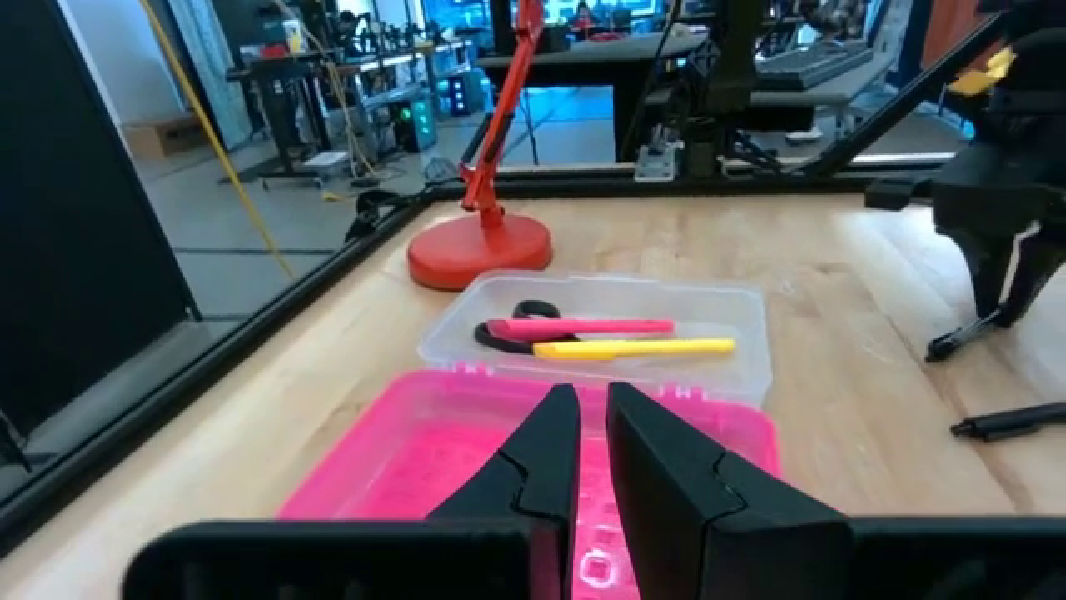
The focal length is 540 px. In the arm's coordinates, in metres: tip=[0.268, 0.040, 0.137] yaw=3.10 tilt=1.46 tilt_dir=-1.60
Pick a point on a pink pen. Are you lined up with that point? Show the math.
Pink pen: pixel (523, 330)
Going straight down, the gripper lands: below the picture
Error right in the picture ≈ -0.032 m
Error up in the picture ≈ 0.262 m
Picture right, in the arm's axes = (cos(yaw), sin(yaw)) = (cos(3.10), sin(3.10)) = (-0.999, 0.042)
Picture up, in the arm's axes = (-sin(yaw), cos(yaw)) = (-0.042, -0.999)
Move = error right · picture right + error up · picture up = -0.032 · (-0.999, 0.042) + 0.262 · (-0.042, -0.999) = (0.021, -0.263) m
Target = tip + move = (0.268, 0.040) + (0.021, -0.263) = (0.289, -0.223) m
Length of the move = √(0.021² + (-0.263)²) = 0.264 m
Lined up (within 0.02 m)? 0.264 ≥ 0.02, so no
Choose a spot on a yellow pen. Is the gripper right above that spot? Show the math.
Yellow pen: pixel (605, 349)
Going straight down, the gripper lands: below the picture
Error right in the picture ≈ 0.026 m
Error up in the picture ≈ 0.239 m
Picture right, in the arm's axes = (cos(yaw), sin(yaw)) = (cos(3.10), sin(3.10)) = (-0.999, 0.042)
Picture up, in the arm's axes = (-sin(yaw), cos(yaw)) = (-0.042, -0.999)
Move = error right · picture right + error up · picture up = 0.026 · (-0.999, 0.042) + 0.239 · (-0.042, -0.999) = (-0.036, -0.238) m
Target = tip + move = (0.268, 0.040) + (-0.036, -0.238) = (0.232, -0.198) m
Length of the move = √((-0.036)² + (-0.238)²) = 0.241 m
Lined up (within 0.02 m)? 0.241 ≥ 0.02, so no
